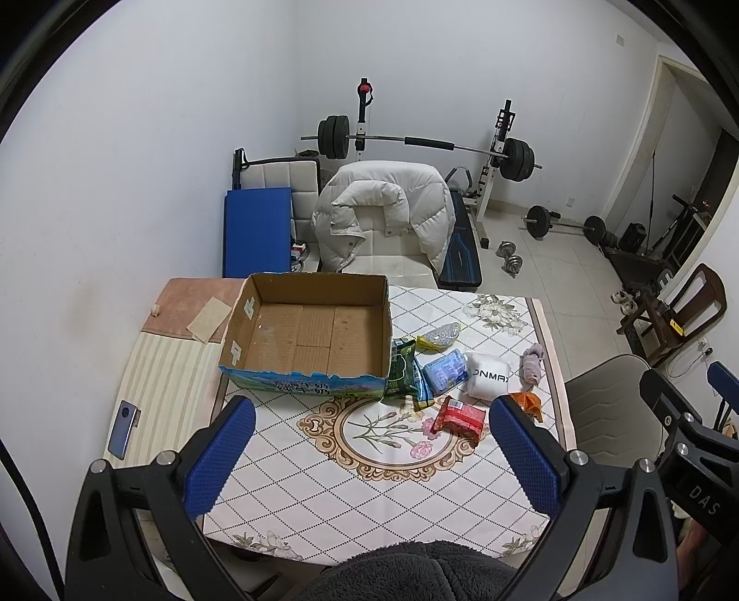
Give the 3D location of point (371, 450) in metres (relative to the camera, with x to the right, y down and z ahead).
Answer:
(-0.001, 0.268, 0.512)

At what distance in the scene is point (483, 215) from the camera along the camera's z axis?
208.1cm

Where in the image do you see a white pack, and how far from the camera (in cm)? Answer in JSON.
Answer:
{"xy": [487, 382], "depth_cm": 55.1}

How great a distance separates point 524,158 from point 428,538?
6.710 ft

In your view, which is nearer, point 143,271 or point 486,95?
point 143,271

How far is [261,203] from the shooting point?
106.6cm

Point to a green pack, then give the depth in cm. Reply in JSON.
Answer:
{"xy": [401, 370], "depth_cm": 56.2}

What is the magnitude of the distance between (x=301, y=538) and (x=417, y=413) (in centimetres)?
35.4

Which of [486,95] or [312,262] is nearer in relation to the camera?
[312,262]

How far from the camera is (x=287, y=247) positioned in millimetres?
1119

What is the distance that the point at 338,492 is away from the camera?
45.9 centimetres

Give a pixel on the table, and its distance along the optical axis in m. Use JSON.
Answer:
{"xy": [384, 499], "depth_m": 0.453}

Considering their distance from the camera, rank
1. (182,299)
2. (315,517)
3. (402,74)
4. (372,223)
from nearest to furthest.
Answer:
(315,517) → (182,299) → (372,223) → (402,74)

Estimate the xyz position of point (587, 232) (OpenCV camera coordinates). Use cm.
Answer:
(223.5, -84.5, 221.8)

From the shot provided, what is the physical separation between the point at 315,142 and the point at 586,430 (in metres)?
2.305

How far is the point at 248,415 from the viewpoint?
10.9cm

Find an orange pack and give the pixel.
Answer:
(527,402)

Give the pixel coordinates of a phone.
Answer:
(123, 430)

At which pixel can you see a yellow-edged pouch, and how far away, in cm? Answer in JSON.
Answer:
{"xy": [439, 335], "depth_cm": 63.9}

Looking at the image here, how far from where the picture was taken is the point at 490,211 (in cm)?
229.9

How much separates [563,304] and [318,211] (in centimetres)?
173.1

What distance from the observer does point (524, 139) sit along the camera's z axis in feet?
5.685

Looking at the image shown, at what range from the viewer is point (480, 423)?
1.706 feet
